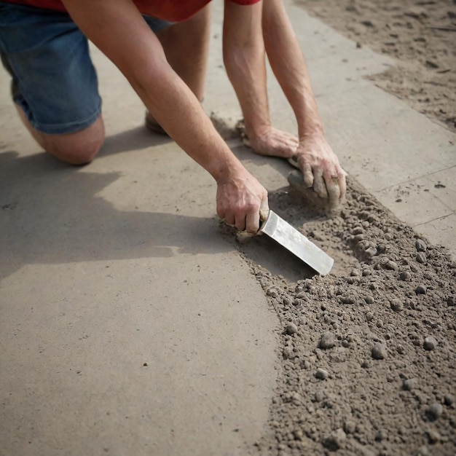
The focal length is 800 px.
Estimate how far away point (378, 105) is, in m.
1.63
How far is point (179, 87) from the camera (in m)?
1.23
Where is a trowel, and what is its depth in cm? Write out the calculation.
Position in the image: (295, 242)
Endpoints: (260, 215), (330, 269)
Apparent span = √((330 − 260)² + (269 − 215)²) = 88 px
Actual span ≈ 14.0 cm
Distance from the camera = focal length × actual span ÷ apparent span = 800 × 14.0 ÷ 88 = 127.3 cm
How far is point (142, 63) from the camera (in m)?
1.21
